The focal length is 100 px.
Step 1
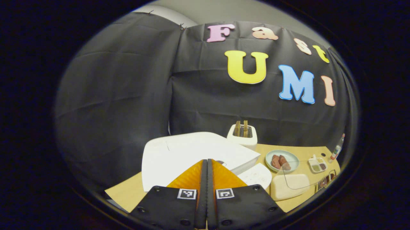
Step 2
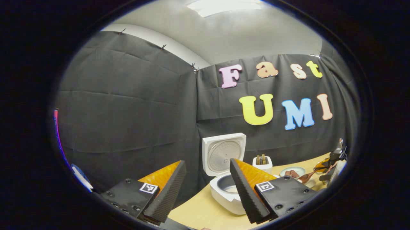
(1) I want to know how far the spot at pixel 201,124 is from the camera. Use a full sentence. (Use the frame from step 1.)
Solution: The camera is separated from the spot at pixel 201,124 by 85.8 centimetres.
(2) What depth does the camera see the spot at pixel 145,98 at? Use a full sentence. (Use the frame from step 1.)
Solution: The z-distance from the camera to the spot at pixel 145,98 is 71.3 centimetres.
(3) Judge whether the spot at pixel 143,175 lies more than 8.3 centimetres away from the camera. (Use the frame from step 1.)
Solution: Yes
